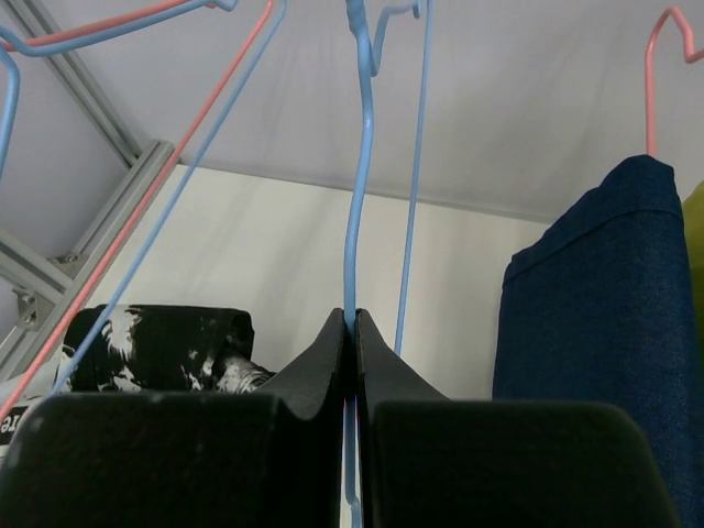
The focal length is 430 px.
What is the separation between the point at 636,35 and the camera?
1.270 feet

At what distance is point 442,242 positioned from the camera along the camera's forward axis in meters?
0.595

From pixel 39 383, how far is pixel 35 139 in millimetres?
366

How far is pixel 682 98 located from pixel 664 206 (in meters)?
0.287

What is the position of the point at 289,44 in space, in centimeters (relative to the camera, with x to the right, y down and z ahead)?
(-7.7, -25.7, 49.3)

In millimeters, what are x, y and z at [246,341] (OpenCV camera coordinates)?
(-100, 68, 391)

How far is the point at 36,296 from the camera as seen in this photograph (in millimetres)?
532

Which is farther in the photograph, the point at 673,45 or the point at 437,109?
the point at 437,109

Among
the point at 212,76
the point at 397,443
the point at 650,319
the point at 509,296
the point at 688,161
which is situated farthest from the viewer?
the point at 212,76

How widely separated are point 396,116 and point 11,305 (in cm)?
55.1

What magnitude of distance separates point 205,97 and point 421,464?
2.162 ft

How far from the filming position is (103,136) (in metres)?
0.696

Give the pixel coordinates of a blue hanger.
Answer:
(353,242)

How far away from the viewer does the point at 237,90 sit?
564 millimetres

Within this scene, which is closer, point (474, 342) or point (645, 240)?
point (645, 240)

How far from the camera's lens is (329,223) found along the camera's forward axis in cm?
63.2

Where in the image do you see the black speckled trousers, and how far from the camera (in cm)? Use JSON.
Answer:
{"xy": [153, 341], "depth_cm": 36.6}

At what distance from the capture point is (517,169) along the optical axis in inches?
21.82

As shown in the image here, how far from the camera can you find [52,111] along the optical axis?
0.608m
